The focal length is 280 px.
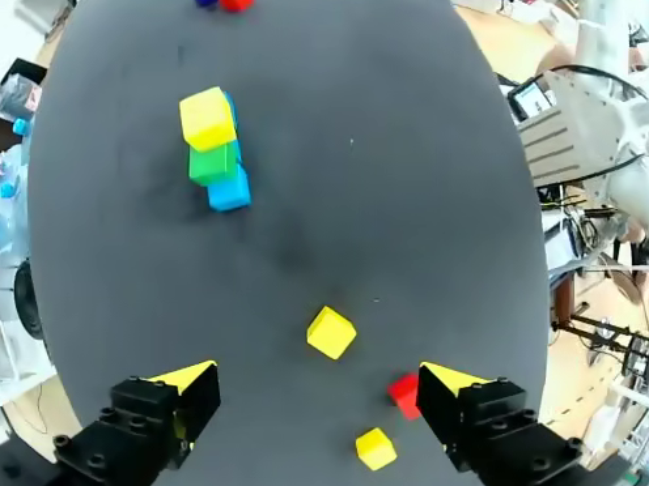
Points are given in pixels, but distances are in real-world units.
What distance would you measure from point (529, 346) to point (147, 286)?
1.474 feet

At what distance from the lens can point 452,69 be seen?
0.261m

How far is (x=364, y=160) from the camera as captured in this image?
0.250m

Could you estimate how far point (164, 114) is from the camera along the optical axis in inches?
9.37

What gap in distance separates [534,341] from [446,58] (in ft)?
1.221

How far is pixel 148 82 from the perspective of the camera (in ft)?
0.777

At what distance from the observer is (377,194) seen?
0.820 ft

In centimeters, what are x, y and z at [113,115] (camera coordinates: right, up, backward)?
(-25.1, 16.2, -23.3)

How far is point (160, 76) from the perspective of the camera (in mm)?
238

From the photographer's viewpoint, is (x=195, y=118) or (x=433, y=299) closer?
(x=195, y=118)

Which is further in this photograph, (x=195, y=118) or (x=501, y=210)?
(x=501, y=210)

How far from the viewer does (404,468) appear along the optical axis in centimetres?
24.5

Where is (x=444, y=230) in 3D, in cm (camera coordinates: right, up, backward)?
(11.8, 1.4, -25.4)

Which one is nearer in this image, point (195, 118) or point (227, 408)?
point (195, 118)

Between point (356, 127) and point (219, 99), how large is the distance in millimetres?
139

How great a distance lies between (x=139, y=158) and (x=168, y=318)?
0.171 metres

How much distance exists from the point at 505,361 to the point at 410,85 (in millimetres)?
336

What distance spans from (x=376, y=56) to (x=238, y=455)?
0.478 metres

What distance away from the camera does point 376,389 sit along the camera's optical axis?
0.805 feet

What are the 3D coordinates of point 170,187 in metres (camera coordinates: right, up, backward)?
(-0.150, 0.058, -0.238)

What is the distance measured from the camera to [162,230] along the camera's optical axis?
236 millimetres
